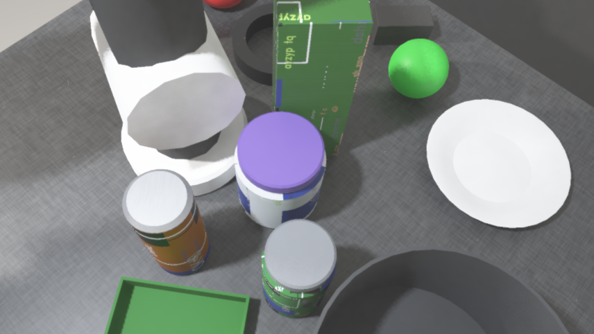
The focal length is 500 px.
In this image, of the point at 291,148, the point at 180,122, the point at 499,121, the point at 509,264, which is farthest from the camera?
the point at 499,121

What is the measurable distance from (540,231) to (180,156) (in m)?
0.38

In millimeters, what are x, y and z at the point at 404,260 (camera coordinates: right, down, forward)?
(87, 76, 406)

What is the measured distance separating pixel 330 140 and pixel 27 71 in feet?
1.20

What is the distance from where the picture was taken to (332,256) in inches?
14.87

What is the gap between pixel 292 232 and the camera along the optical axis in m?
0.39

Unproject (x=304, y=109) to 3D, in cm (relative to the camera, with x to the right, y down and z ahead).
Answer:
(0.7, -5.3, 46.1)

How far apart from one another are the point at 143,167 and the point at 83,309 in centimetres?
14.4

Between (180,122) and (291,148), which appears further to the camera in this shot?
(291,148)

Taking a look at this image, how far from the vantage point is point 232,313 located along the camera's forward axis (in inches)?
18.30

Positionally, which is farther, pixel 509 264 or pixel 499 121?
pixel 499 121

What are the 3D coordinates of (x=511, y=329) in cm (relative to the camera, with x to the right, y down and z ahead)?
(18.4, 13.9, 42.7)

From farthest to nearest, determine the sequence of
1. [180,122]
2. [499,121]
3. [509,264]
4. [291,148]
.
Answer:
[499,121], [509,264], [291,148], [180,122]

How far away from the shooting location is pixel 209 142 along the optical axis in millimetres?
495

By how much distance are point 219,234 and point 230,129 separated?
109 millimetres

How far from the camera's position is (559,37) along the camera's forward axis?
0.97 m

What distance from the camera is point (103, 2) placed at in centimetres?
31.2

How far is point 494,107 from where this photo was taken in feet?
1.87

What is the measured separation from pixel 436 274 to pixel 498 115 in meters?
0.23

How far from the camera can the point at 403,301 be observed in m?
0.48

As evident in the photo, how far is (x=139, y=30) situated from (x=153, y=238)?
6.04 inches

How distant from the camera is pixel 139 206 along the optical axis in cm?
36.9
